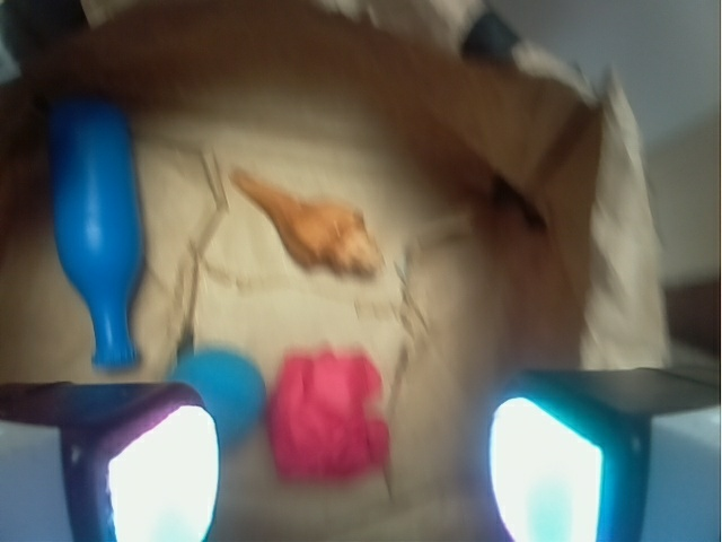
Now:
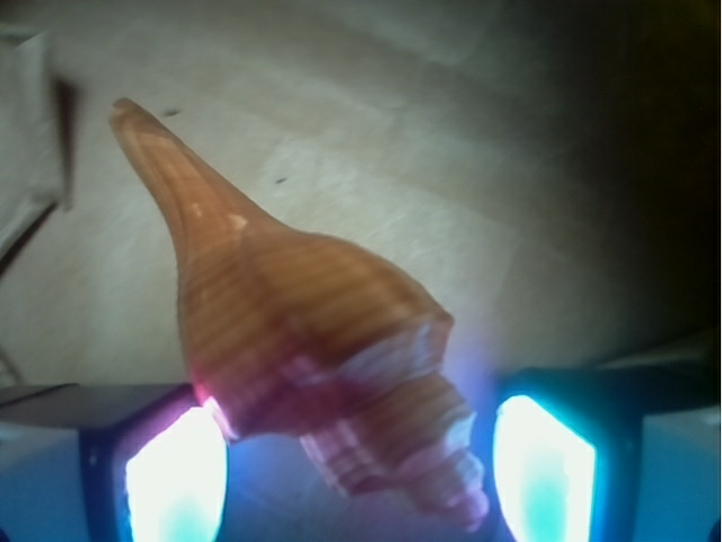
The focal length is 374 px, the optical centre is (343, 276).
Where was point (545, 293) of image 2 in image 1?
[400, 203]
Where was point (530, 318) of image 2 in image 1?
[397, 213]
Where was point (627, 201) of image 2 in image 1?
[421, 165]
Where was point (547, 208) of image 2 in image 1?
[394, 174]
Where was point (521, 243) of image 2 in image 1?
[388, 188]
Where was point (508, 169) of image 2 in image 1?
[378, 164]
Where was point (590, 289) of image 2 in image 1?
[416, 199]
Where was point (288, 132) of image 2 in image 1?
[299, 168]
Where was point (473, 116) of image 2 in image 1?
[361, 149]
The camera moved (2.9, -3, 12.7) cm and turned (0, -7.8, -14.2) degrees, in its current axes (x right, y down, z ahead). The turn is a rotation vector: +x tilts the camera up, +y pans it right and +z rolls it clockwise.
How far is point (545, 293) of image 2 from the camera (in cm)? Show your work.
In image 1: (400, 203)
Lens distortion: small
Corrected for the turn = (400, 203) rotated by (0, 7.8, 14.2) degrees = (470, 224)
Parallax in x = 470 − 545 = -75 px
Pixels from centre = 470 − 343 = 127 px
Depth = (focal length × move right − pixels from centre × move ahead) ÷ parallax = (374 × 2.9 − 127 × 12.7) ÷ (-75) = (1084.6 − 1612.9) ÷ (-75) = -528.3 ÷ (-75) = 7.0 cm
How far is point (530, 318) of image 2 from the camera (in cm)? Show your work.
In image 1: (397, 213)
Lens distortion: small
Corrected for the turn = (397, 213) rotated by (0, 7.8, 14.2) degrees = (464, 233)
Parallax in y = 233 − 318 = -85 px
Pixels from centre = 233 − 276 = -43 px
Depth = (focal length × move down − pixels from centre × move ahead) ÷ parallax = (374 × (-3) − (-43) × 12.7) ÷ (-85) = (-1122 − (-546.1)) ÷ (-85) = -575.9 ÷ (-85) = 6.8 cm
